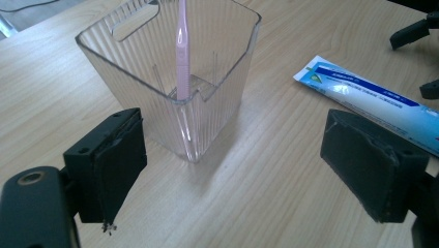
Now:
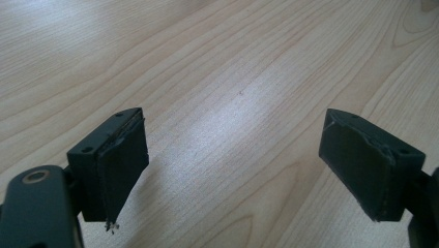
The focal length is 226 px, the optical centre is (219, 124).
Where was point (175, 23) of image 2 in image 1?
[187, 214]
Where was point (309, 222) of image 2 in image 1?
out of view
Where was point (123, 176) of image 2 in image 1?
on the gripper
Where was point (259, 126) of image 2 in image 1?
out of view
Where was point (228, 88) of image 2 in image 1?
out of view
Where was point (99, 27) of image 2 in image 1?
[125, 233]
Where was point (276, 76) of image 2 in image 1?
out of view
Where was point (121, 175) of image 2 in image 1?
on the gripper
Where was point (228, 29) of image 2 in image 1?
[232, 212]
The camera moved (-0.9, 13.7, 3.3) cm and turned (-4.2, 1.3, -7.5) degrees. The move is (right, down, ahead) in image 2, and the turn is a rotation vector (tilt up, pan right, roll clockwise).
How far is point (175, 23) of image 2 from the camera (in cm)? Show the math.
In image 1: (187, 214)
Lens distortion: small
Without the rotation = (187, 214) rotated by (4.2, -1.3, 7.5) degrees = (172, 191)
Shift in y = 191 − 23 = 168 px
Pixels from centre = 191 − 124 = 67 px
Depth = (focal length × move down − pixels from centre × move ahead) ÷ shift = (226 × 13.7 − 67 × 3.3) ÷ 168 = (3096.2 − 221.1) ÷ 168 = 2875.1 ÷ 168 = 17.1 cm
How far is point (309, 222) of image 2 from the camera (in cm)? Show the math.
In image 1: out of view, so can't triangulate
Depth by eye ≈ 11.2 cm
